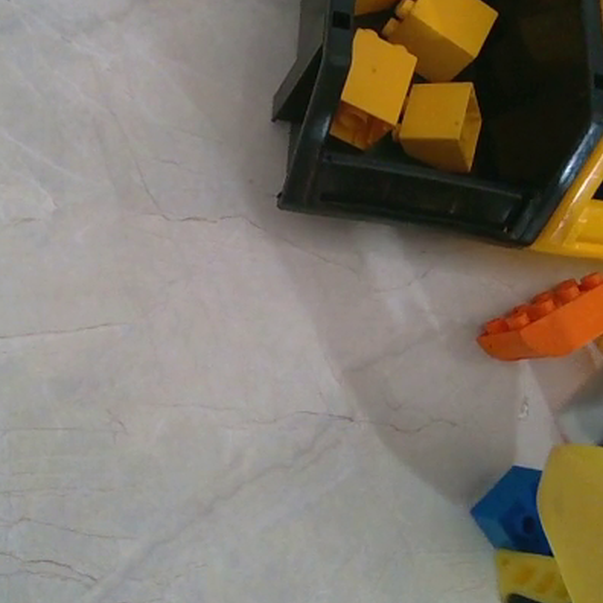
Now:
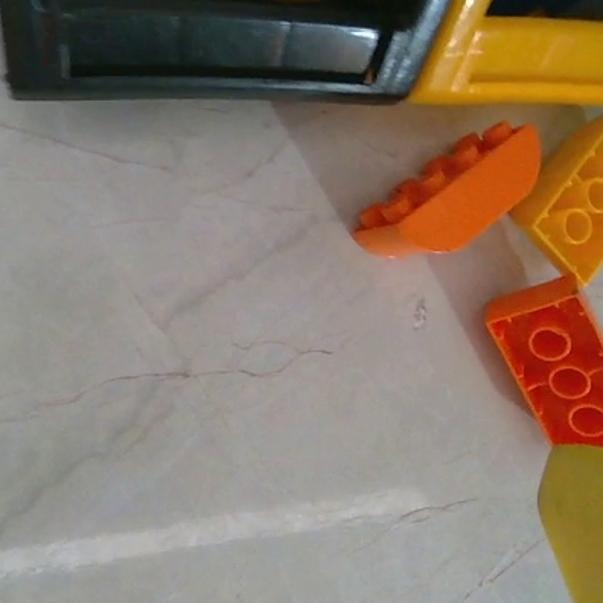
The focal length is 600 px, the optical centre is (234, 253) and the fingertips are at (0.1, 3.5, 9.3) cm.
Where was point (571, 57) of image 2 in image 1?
out of view
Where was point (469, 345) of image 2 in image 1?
[561, 439]
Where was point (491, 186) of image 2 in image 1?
[588, 315]
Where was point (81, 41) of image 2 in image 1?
[332, 179]
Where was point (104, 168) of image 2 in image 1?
[313, 263]
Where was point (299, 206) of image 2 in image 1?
[442, 312]
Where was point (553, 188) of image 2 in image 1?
out of view
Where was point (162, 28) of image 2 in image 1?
[384, 178]
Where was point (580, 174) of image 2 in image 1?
out of view
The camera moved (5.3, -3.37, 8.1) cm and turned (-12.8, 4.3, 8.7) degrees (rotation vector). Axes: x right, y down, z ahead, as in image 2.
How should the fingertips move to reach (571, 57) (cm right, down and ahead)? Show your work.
Same point in image 1: out of view, so can't triangulate
Estimated depth ~ 19.1 cm
Right of the camera ~ 10.9 cm
Down from the camera ~ -6.3 cm
Offset = (right, down, depth) - fingertips = (10.9, -6.3, 19.1) - (0.1, 3.5, 9.3) = (10.8, -9.8, 9.8) cm
Between the fingers? no
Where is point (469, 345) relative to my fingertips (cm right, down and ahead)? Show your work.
Same point in image 1: (561, 439)
Lens distortion: small
Corrected for the turn = (561, 439) rotated by (12.8, -4.3, -8.7) degrees = (508, 252)
Disparity in y = 252 - 345 = -93 px
Pixels from centre = 252 - 253 = -1 px
Depth = (focal length * move down - pixels from centre * move ahead) / disparity = (600 * (-3.37) - (-1) * 8.1) / (-93) = (-2022 - (-8.1)) / (-93) = -2013.9 / (-93) = 21.7 cm
Right of the camera = (x - centre x) * depth / focal length = (469 - 234) * 21.7 / 600 = 8.5 cm
Down from the camera = (y - centre y) * depth / focal length = (345 - 253) * 21.7 / 600 = 3.3 cm
Offset = (right, down, depth) - fingertips = (8.5, 3.3, 21.7) - (0.1, 3.5, 9.3) = (8.4, -0.2, 12.4) cm
Between the fingers? no
